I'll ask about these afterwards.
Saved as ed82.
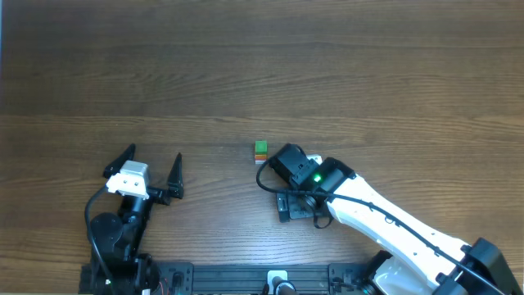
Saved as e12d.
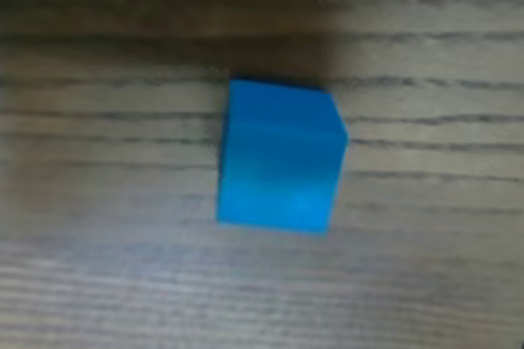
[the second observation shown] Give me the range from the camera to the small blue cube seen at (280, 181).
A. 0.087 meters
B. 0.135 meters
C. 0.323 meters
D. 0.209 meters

B.

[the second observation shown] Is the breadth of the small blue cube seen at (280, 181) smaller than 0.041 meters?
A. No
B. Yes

B.

